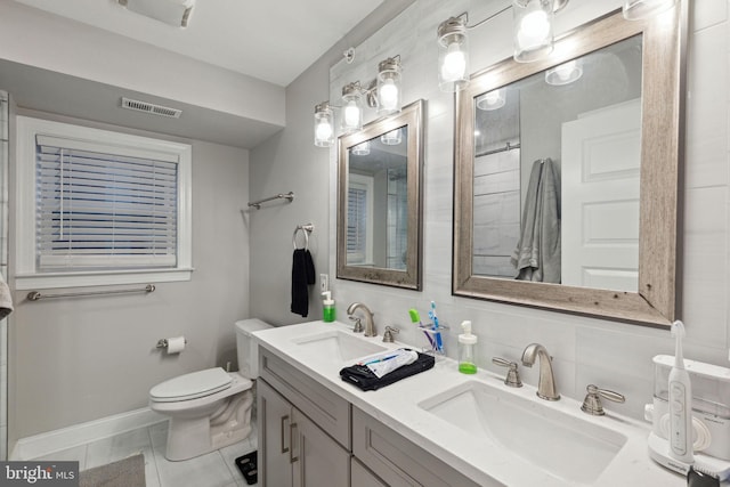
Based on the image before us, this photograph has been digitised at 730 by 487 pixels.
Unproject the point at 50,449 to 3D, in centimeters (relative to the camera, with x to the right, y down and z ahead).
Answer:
(-195, 128, 207)

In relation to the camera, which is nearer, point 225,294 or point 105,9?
point 105,9

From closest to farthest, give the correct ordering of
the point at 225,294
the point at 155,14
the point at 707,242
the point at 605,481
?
the point at 605,481
the point at 707,242
the point at 155,14
the point at 225,294

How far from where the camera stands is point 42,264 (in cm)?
209

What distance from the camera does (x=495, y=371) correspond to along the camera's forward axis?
1.10 metres

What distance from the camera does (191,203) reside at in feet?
8.52

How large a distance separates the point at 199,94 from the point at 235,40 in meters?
0.40

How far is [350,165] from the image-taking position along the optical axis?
1.75 m

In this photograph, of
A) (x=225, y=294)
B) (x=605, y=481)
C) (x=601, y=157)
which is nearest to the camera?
(x=605, y=481)

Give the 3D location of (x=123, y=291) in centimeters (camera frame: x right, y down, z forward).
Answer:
(-168, 33, 233)

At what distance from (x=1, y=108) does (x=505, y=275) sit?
8.44ft

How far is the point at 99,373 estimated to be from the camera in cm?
226

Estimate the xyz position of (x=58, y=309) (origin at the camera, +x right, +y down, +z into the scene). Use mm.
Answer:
(-1960, 423, 2137)

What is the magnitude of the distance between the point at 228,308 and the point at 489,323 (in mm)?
2294

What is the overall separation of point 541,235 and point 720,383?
0.49 metres

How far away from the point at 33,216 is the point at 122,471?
1.62 metres

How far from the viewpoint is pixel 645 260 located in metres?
0.79

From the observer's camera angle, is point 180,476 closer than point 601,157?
No

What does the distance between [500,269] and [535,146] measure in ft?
1.32

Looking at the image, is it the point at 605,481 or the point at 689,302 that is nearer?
the point at 605,481

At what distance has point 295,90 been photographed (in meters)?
2.24

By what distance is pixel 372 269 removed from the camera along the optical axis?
1612 mm

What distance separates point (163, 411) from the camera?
190 centimetres
